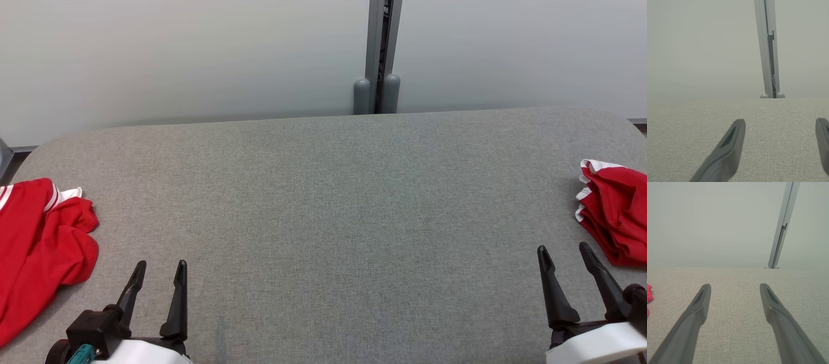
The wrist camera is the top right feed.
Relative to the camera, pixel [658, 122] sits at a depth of 0.449 m.
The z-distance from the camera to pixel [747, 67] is 0.773 m.
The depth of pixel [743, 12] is 0.685 m.
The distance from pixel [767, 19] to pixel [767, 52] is 0.122 m.
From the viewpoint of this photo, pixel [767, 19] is 0.679 m away.
